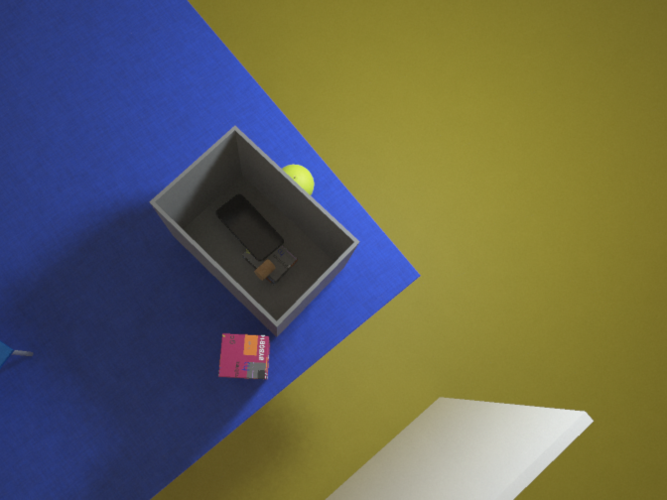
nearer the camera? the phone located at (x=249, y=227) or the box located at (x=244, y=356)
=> box
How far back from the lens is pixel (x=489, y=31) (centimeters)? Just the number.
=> 213.7
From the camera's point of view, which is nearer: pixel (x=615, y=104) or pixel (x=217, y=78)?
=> pixel (x=217, y=78)
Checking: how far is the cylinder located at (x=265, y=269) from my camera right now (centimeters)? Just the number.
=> 107.7
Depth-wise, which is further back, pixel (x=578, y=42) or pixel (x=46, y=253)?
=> pixel (x=578, y=42)
